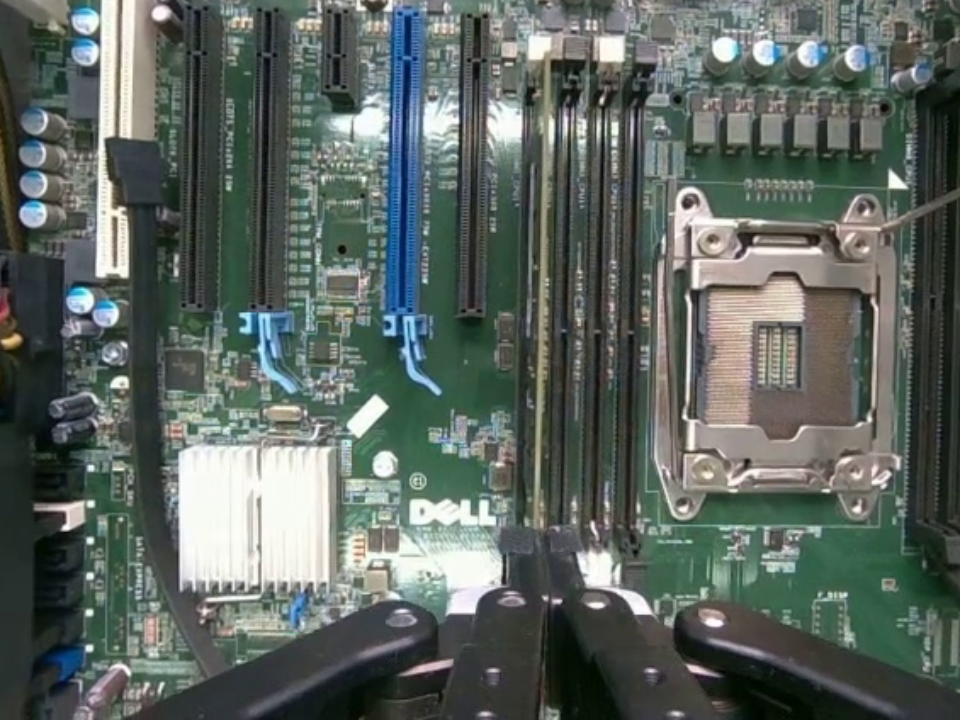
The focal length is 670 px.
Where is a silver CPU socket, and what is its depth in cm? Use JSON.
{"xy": [777, 311], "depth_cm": 20.7}
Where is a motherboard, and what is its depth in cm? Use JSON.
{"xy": [532, 189], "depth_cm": 20.1}
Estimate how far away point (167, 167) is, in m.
0.203
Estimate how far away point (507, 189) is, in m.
0.206
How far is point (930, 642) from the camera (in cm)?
21.2
